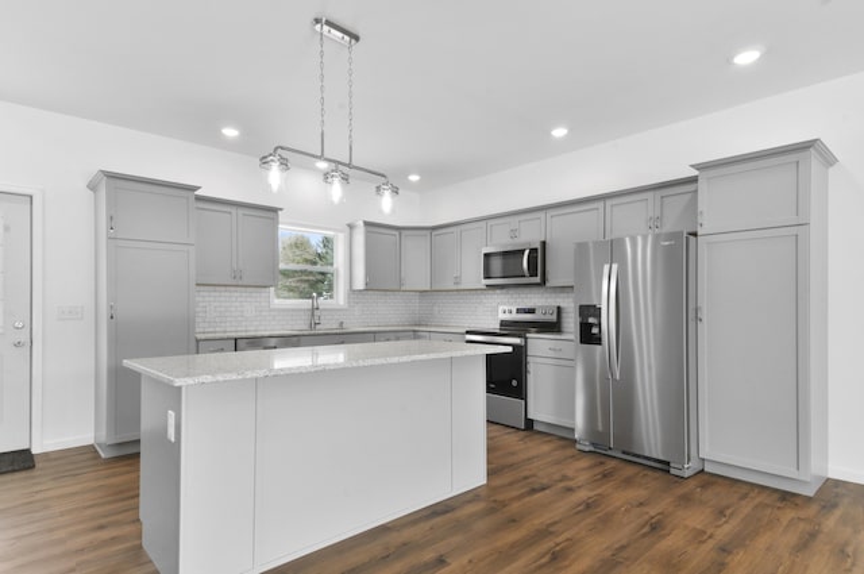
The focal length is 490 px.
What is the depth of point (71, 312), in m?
4.111
